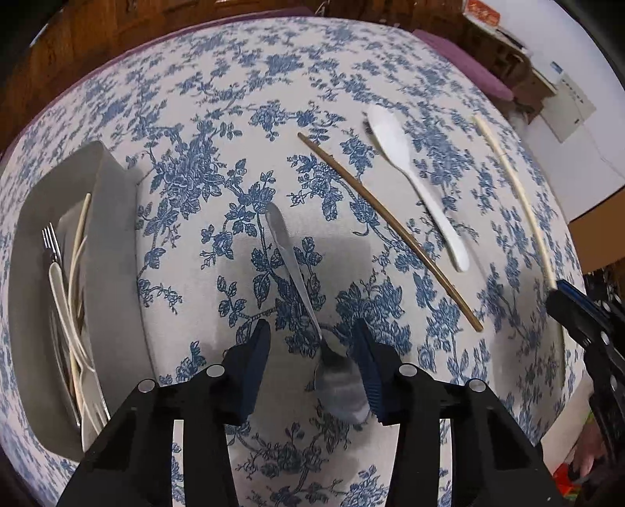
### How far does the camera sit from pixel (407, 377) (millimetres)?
Roughly 71 mm.

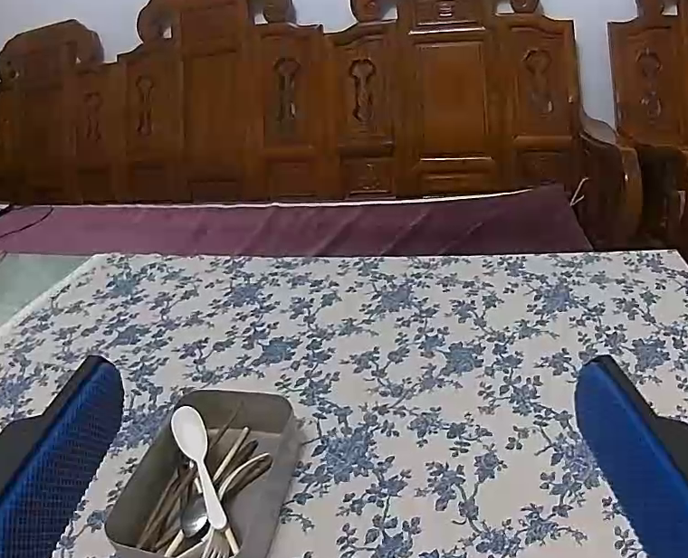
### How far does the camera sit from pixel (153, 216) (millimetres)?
Roughly 1549 mm.

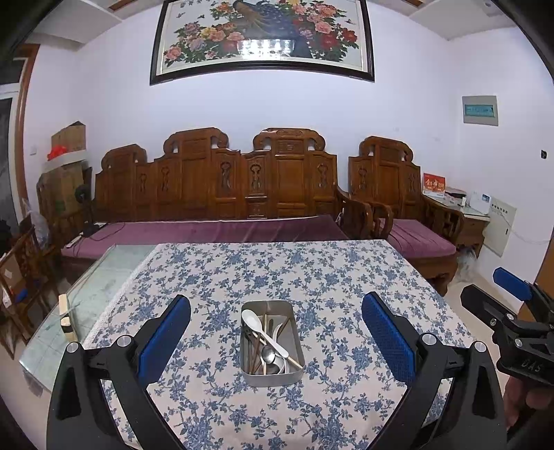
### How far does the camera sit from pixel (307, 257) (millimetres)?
Roughly 806 mm.

